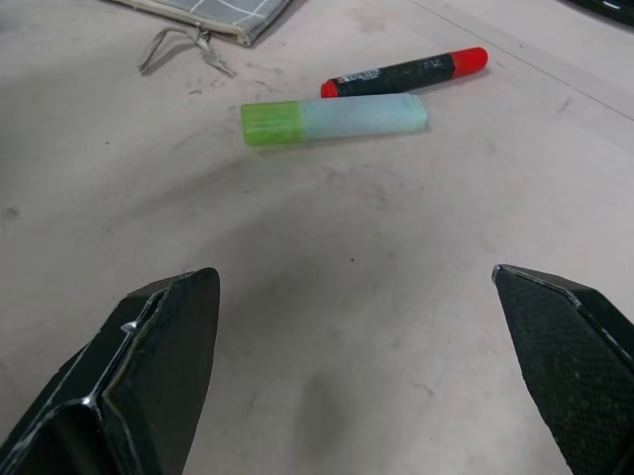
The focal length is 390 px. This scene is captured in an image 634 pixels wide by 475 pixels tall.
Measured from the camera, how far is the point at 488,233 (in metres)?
0.192

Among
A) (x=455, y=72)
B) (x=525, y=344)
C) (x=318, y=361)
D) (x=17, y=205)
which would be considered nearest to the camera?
(x=525, y=344)

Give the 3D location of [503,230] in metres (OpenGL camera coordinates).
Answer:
(0.095, 0.003, -0.192)

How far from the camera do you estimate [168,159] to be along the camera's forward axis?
214mm

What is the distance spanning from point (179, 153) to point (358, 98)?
108 mm

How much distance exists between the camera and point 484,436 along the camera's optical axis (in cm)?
14.1

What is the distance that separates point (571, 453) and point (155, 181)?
0.653 ft

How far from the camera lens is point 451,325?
0.166 meters

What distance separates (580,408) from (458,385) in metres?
0.088

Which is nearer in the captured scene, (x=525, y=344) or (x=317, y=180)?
(x=525, y=344)

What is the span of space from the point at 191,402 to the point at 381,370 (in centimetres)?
9.6

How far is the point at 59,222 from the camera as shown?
0.619 ft

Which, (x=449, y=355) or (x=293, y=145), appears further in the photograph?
(x=293, y=145)

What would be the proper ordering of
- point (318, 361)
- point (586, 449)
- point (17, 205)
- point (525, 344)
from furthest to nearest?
point (17, 205) > point (318, 361) > point (525, 344) > point (586, 449)

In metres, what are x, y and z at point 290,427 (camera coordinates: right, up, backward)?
(-0.008, -0.069, -0.140)

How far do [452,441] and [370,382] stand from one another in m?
0.035

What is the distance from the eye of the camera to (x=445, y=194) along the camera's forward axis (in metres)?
0.204

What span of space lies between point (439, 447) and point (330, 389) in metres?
0.044

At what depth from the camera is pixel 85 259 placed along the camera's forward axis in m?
0.178

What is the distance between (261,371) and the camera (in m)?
0.151

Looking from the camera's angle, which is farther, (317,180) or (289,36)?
(289,36)

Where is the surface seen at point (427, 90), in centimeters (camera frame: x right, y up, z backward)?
(7.3, 9.3, -24.7)

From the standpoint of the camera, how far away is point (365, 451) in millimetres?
138
